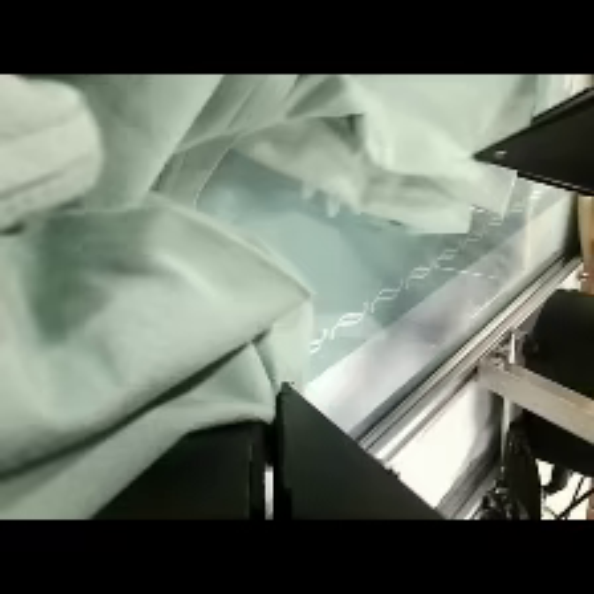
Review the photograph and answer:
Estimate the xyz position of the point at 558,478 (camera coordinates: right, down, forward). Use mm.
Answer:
(246, 150, 556)

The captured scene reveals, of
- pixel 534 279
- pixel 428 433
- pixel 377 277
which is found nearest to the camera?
pixel 377 277

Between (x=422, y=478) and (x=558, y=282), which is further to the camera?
(x=558, y=282)

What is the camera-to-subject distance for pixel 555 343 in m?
0.491

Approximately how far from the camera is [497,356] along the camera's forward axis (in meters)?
0.463

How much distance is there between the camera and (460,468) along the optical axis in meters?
0.480

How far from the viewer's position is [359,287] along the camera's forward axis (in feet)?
1.079

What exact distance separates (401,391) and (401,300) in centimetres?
6.0

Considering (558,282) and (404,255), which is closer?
(404,255)

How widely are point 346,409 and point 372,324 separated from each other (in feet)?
0.158

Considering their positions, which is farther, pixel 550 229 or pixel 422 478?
pixel 550 229

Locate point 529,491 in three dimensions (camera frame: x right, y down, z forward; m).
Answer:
(0.204, 0.150, 0.515)

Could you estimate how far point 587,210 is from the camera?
0.565m

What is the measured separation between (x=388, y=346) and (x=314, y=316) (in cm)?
7.7

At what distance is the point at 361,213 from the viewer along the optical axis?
31.2cm

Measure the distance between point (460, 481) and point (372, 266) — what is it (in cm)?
23.4

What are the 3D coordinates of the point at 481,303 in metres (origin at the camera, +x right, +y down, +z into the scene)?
(0.145, -0.003, 0.451)

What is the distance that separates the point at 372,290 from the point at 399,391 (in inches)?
3.14

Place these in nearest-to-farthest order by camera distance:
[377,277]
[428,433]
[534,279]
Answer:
1. [377,277]
2. [428,433]
3. [534,279]

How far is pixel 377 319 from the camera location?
0.349 m

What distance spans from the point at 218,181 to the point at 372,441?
196 mm

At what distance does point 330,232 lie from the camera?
11.82 inches

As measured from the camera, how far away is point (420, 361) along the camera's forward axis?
40.0 centimetres
